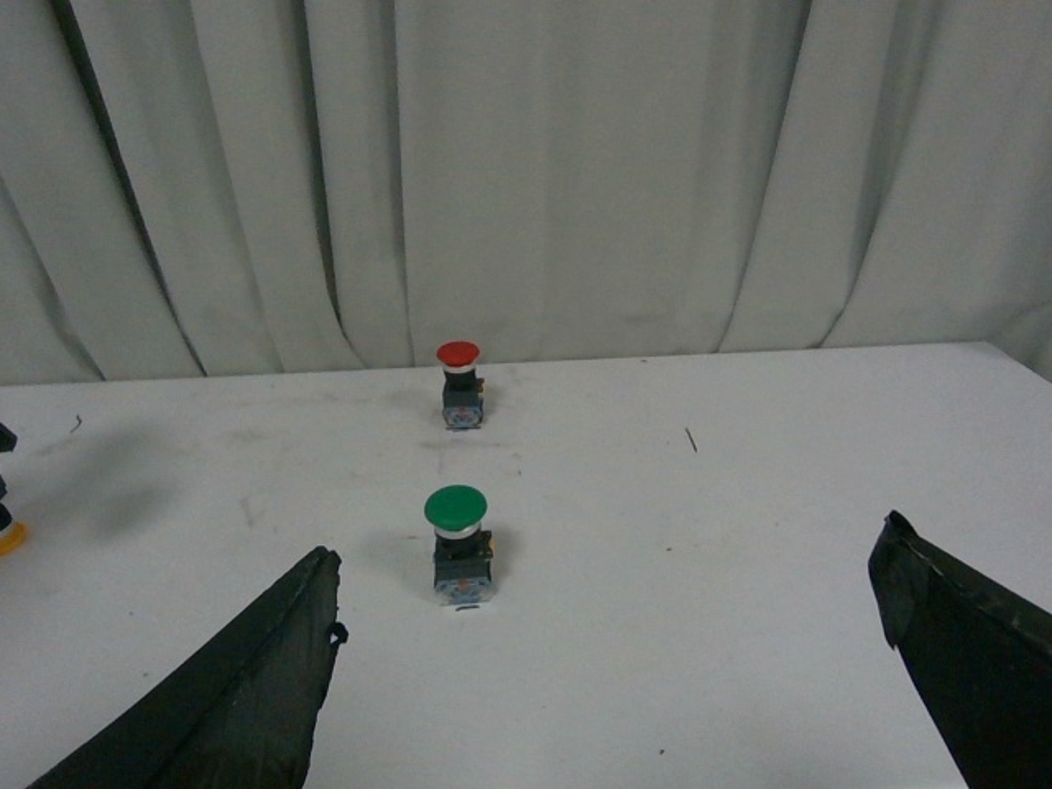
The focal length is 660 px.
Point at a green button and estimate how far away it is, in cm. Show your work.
Location: (454, 508)
Opposite edges: (430, 520), (481, 495)
Apparent size = sqrt((481 - 430)**2 + (520 - 495)**2) = 57 px
Physical size ~ 3.6 cm
Depth = focal length * physical size / apparent size = 660 * 3.6 / 57 = 41.7 cm
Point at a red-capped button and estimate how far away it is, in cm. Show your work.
Location: (454, 354)
Opposite edges: (438, 354), (479, 354)
Apparent size = 479 - 438 = 41 px
Physical size ~ 3.7 cm
Depth = focal length * physical size / apparent size = 660 * 3.7 / 41 = 59.6 cm
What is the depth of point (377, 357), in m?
0.707
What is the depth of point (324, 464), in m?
0.570
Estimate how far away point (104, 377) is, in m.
0.706
